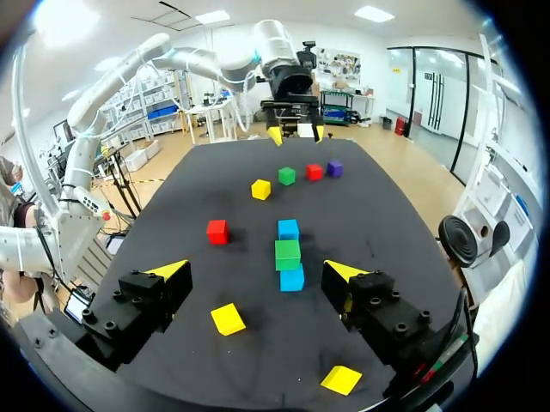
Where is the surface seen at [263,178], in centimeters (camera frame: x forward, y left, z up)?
(46.7, -0.1, 5.5)

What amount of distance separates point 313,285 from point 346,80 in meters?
4.945

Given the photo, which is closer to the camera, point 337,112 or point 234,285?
point 234,285

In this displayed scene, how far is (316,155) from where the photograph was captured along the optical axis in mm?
558

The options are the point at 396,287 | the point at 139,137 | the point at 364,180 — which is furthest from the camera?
the point at 139,137

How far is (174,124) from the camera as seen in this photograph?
3972mm

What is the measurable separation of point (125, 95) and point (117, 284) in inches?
212.66

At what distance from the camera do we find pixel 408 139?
3.072m

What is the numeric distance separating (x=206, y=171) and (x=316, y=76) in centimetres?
440.2

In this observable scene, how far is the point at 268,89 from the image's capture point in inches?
141.91

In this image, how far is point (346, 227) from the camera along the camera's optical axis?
0.315m

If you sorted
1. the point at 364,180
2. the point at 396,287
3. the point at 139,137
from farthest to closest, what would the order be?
the point at 139,137 > the point at 364,180 > the point at 396,287

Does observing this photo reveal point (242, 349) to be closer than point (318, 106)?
Yes

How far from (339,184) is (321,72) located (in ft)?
14.618

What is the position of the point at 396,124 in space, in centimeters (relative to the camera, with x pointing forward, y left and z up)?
(327.3, -327.6, 185.6)

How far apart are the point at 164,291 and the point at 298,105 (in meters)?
0.408

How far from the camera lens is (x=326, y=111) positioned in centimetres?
355.8

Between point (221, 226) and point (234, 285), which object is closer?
point (234, 285)

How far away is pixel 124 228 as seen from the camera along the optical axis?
4.454 feet

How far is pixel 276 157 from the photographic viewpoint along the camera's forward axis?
56.0cm

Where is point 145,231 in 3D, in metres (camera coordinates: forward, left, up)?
(0.333, 0.255, -0.069)

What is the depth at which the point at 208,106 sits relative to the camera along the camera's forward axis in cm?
203.4

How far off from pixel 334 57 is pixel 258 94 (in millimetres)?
2220
